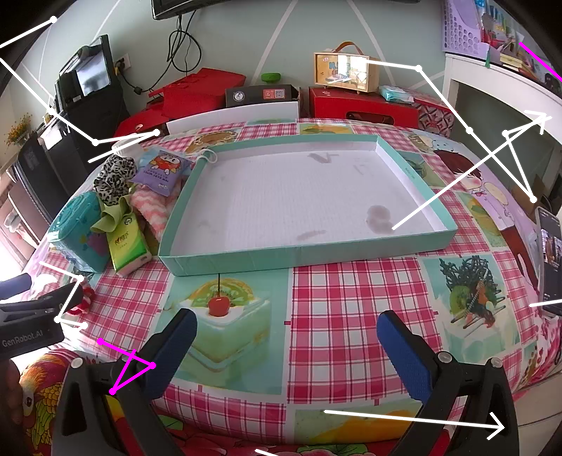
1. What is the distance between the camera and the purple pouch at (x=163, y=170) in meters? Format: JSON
{"answer_m": 0.249}
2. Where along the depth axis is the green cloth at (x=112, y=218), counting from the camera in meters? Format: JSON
{"answer_m": 0.190}
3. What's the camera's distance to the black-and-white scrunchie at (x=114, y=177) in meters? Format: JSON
{"answer_m": 0.205}
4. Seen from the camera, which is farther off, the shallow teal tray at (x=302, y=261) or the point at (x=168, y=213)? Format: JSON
{"answer": "point at (x=168, y=213)"}
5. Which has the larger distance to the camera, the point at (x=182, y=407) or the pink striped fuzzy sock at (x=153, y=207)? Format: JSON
{"answer": "pink striped fuzzy sock at (x=153, y=207)"}
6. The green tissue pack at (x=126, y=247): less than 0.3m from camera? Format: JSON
{"answer": true}
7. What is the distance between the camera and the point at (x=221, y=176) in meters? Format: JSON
{"answer_m": 0.298}
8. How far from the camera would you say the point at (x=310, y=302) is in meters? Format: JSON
{"answer_m": 0.167}
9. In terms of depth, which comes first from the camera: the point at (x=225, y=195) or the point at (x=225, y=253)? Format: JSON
{"answer": "point at (x=225, y=253)"}
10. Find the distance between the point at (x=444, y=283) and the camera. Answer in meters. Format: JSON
{"answer_m": 0.161}
